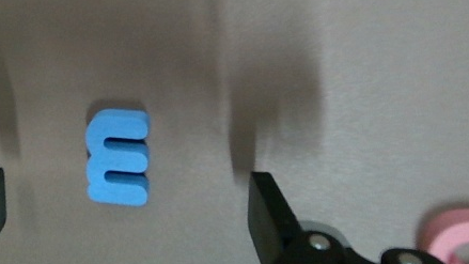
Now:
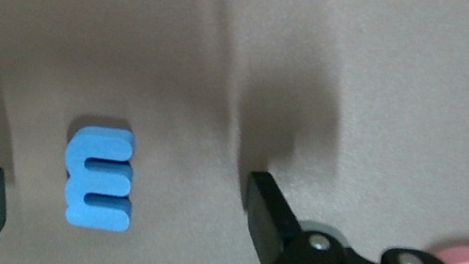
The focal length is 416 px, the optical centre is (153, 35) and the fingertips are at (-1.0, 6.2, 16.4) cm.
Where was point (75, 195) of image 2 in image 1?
[96, 173]
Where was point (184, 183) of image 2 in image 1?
[197, 159]
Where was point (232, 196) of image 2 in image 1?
[242, 170]
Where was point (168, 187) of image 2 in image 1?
[182, 163]
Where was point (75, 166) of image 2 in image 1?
[95, 145]
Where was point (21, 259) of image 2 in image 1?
[47, 236]
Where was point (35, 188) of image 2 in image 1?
[58, 169]
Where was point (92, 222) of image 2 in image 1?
[112, 198]
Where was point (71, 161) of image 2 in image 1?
[91, 142]
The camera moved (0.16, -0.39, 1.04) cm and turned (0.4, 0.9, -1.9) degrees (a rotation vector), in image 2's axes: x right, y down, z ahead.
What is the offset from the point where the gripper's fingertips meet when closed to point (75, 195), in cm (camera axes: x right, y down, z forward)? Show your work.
Match in image 1: (96, 173)
Lens distortion: small
With the camera's turn undone = (96, 173) rotated by (-0.4, -0.9, 1.9) degrees = (85, 174)
Parallax in y = 174 - 195 = -21 px
Pixels from centre = 174 - 35 = 139 px
Depth = (focal length × move down - pixels from centre × move ahead) / parallax = (416 × (-0.39) - 139 × 1.04) / (-21) = (-162.24 - 144.56) / (-21) = -306.8 / (-21) = 14.6 cm
Right of the camera = (x - centre x) × depth / focal length = (75 - 153) × 14.6 / 416 = -2.7 cm
Down from the camera = (y - centre y) × depth / focal length = (195 - 35) × 14.6 / 416 = 5.6 cm
From the fingertips = (right, down, depth) - fingertips = (-2.7, 5.6, 14.6) - (-1.0, 6.2, 16.4) = (-1.7, -0.6, -1.8) cm
Between the fingers? yes
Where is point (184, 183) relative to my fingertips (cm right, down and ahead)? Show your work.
Match in image 1: (197, 159)
Lens distortion: small
With the camera's turn undone = (197, 159) rotated by (-0.4, -0.9, 1.9) degrees = (186, 163)
Parallax in y = 163 - 183 = -20 px
Pixels from centre = 163 - 35 = 128 px
Depth = (focal length × move down - pixels from centre × move ahead) / parallax = (416 × (-0.39) - 128 × 1.04) / (-20) = (-162.24 - 133.12) / (-20) = -295.36 / (-20) = 14.8 cm
Right of the camera = (x - centre x) × depth / focal length = (184 - 153) × 14.8 / 416 = 1.1 cm
Down from the camera = (y - centre y) × depth / focal length = (183 - 35) × 14.8 / 416 = 5.3 cm
From the fingertips = (right, down, depth) - fingertips = (1.1, 5.3, 14.8) - (-1.0, 6.2, 16.4) = (2.1, -0.9, -1.6) cm
Between the fingers? maybe
